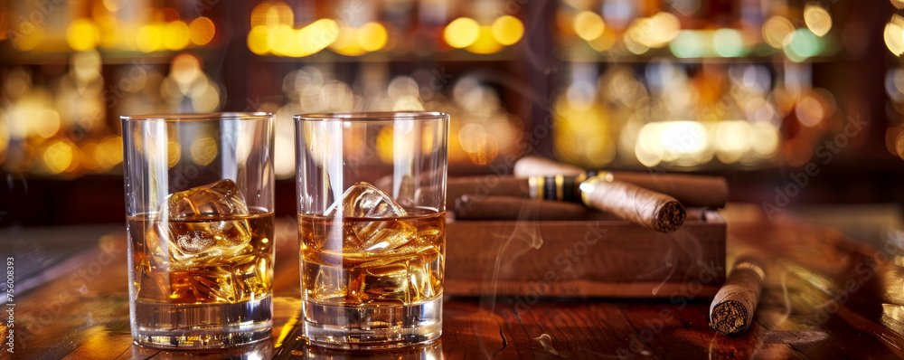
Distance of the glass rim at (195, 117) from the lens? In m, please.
Approx. 0.642 m.
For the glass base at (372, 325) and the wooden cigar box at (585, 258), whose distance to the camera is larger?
The wooden cigar box.
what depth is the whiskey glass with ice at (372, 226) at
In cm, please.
Approx. 62.8 cm.
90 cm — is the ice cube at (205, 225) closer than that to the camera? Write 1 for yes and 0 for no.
1
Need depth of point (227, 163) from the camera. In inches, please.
Approx. 25.7 in.
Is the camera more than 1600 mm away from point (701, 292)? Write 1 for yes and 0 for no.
0
